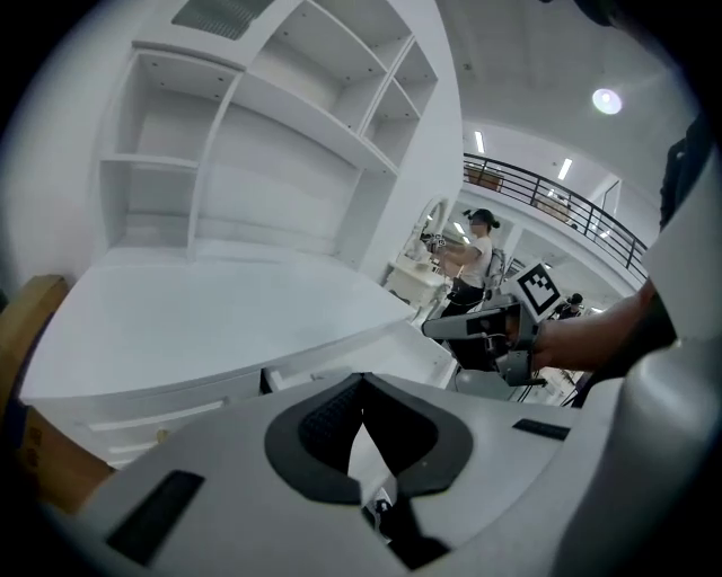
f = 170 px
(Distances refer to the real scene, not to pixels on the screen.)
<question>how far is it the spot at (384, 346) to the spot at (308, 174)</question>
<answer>roughly 80.2 centimeters</answer>
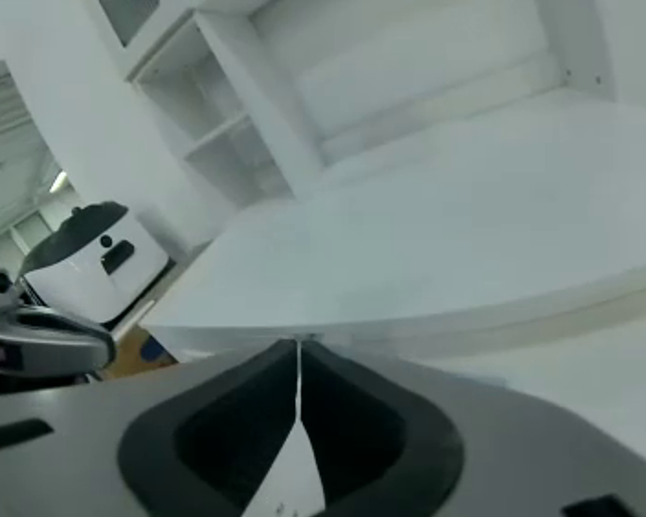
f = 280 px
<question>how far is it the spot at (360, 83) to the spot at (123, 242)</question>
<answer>roughly 109.5 centimeters</answer>
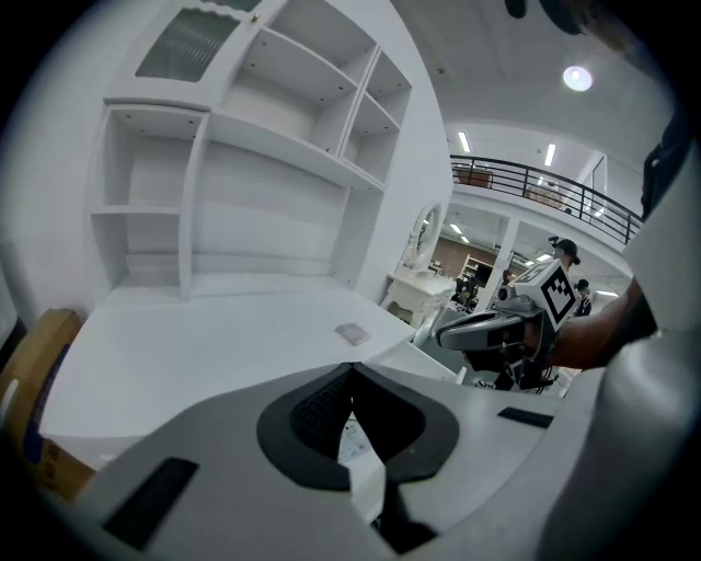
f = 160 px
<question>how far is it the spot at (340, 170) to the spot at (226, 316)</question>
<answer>roughly 63.7 centimeters</answer>
